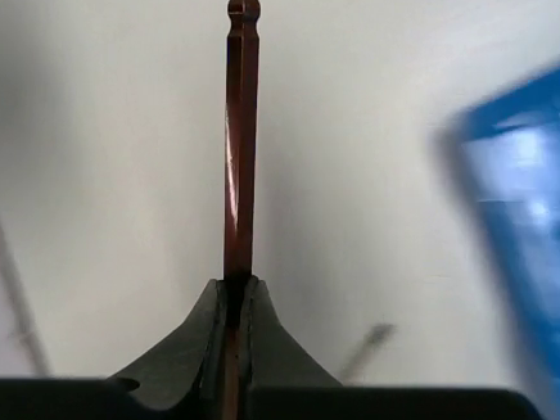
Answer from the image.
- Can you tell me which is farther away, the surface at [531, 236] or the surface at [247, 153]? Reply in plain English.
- The surface at [531, 236] is farther.
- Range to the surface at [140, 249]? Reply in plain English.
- 30.1 centimetres, roughly.
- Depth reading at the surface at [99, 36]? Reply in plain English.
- That's 30.1 centimetres.
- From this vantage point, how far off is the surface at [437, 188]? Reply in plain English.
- Its depth is about 26.1 centimetres.
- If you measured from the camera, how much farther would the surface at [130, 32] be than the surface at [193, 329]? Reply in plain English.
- About 19.5 centimetres.
